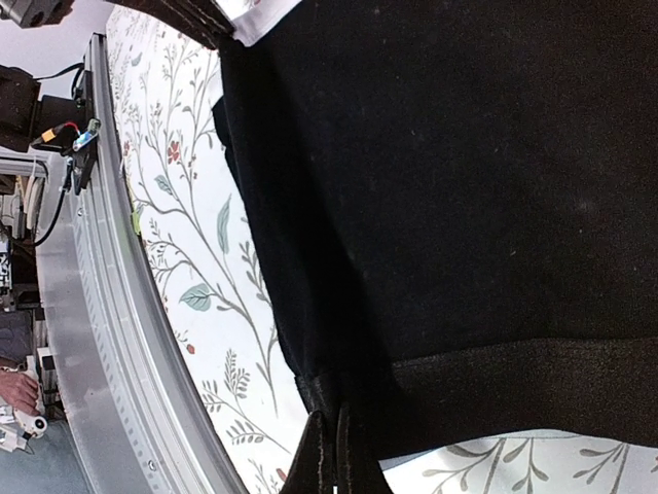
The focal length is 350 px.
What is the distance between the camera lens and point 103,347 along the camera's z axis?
0.287 metres

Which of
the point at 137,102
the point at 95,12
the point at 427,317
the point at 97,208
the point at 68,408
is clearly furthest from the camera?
the point at 68,408

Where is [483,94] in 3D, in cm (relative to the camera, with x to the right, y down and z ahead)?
(4.3, -4.3, 8.7)

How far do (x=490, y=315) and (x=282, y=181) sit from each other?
8.6cm

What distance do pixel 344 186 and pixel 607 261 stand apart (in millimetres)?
85

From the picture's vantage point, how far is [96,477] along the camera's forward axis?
1.328ft

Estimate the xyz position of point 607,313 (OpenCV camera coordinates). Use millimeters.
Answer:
(70, 17, 69)

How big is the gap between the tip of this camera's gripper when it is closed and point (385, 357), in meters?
0.027

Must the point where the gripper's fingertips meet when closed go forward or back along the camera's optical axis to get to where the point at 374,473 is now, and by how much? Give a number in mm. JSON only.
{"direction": "back", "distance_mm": 32}

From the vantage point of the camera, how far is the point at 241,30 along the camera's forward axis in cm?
15.4

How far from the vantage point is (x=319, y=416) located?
0.284 feet

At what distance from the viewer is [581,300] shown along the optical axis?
73 mm

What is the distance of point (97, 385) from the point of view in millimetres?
316

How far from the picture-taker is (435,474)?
0.101 m

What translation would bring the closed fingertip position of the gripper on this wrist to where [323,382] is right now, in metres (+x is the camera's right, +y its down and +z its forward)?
(-0.003, -0.013, 0.001)

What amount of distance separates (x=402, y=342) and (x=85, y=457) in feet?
2.153

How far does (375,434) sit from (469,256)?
0.064 m

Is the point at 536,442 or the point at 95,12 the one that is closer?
the point at 536,442

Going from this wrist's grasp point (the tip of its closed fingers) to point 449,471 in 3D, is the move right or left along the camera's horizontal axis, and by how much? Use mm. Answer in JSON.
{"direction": "right", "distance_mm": 39}

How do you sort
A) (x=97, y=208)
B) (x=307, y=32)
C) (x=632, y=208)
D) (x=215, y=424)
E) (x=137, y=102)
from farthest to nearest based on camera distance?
(x=97, y=208)
(x=137, y=102)
(x=215, y=424)
(x=307, y=32)
(x=632, y=208)

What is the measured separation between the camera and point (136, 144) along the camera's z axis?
24.2 cm

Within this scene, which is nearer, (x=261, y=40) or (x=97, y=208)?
(x=261, y=40)

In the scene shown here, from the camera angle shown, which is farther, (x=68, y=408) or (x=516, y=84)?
(x=68, y=408)

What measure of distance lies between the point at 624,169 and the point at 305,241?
0.337 ft

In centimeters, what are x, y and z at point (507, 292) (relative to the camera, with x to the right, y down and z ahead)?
(4.8, 1.3, 8.6)

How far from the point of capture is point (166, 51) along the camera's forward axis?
0.223 m

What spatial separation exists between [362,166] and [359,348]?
0.059m
